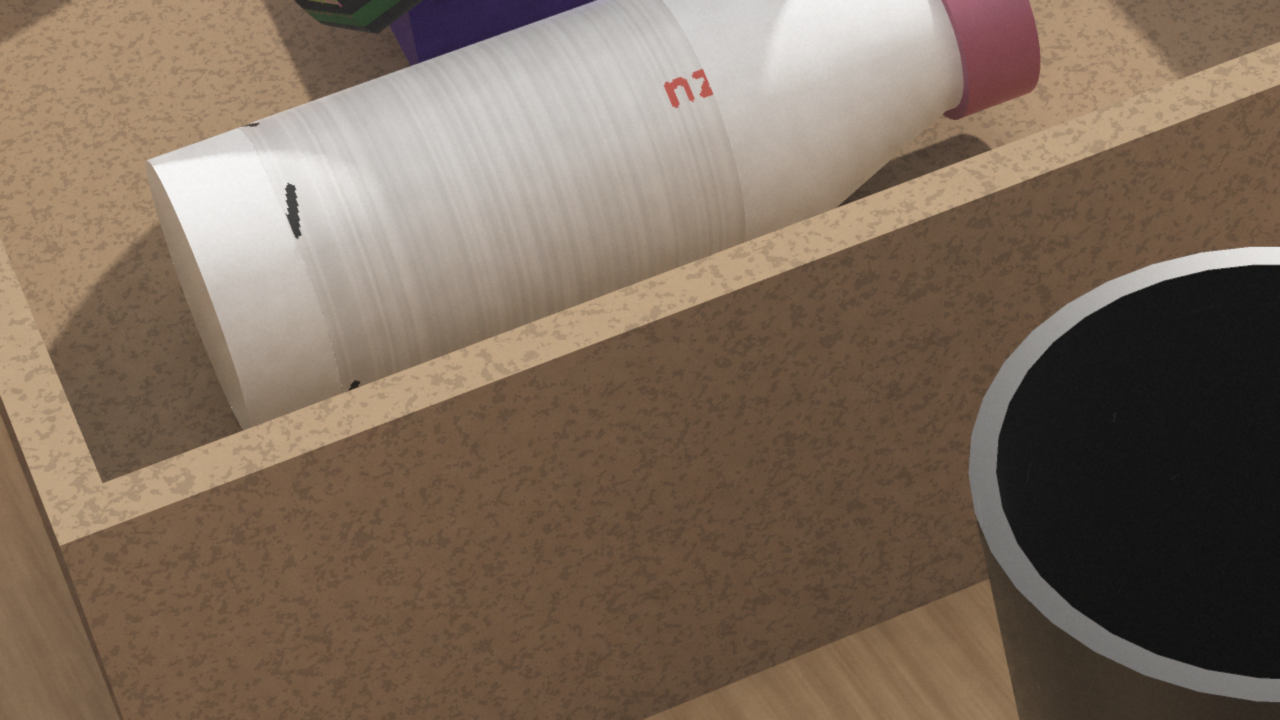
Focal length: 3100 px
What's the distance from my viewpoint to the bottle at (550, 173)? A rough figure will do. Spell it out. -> Forty-seven centimetres
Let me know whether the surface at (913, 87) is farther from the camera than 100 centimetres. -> No
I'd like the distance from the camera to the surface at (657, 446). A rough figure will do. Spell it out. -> Forty-one centimetres
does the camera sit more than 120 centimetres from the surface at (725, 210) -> No
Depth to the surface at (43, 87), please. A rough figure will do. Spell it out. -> Fifty-seven centimetres
